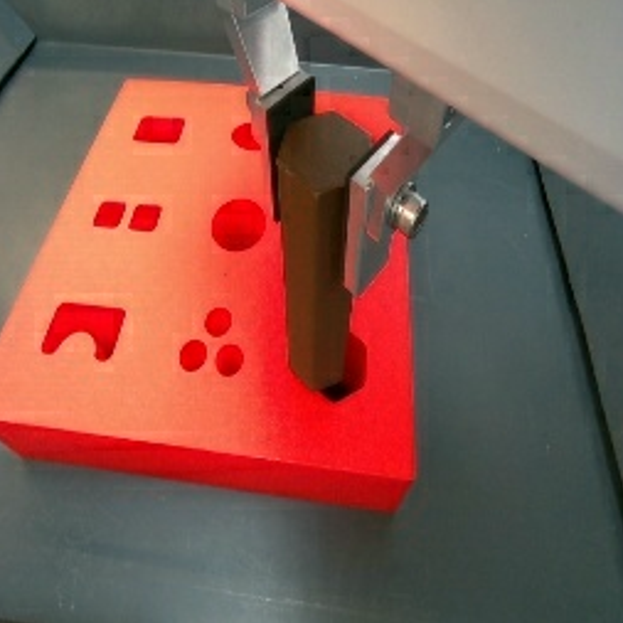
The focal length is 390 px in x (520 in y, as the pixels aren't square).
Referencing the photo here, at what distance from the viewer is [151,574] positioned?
203 millimetres

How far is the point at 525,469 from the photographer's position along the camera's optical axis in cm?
23.3

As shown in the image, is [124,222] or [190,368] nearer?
[190,368]

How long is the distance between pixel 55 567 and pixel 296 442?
0.473ft

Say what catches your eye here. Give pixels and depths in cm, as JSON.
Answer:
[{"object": "rod", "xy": [316, 281], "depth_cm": 14.1}, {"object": "block", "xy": [144, 343], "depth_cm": 20.8}]

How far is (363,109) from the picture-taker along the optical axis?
300 mm

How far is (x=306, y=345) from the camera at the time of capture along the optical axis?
0.559ft

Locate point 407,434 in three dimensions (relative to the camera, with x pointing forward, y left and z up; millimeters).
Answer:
(190, -47, -46)

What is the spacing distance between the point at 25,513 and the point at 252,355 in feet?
0.49

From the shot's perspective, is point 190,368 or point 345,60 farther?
point 345,60

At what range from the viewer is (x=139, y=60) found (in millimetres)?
417

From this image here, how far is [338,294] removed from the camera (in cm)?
15.2

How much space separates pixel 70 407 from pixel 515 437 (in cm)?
25.6

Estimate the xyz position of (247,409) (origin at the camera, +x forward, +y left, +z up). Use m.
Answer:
(0.193, 0.032, -0.037)

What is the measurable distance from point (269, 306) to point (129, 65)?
32.7 centimetres

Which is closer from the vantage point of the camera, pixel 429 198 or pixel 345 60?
pixel 429 198

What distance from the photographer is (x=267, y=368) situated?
0.20 metres

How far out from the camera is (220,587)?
0.661ft
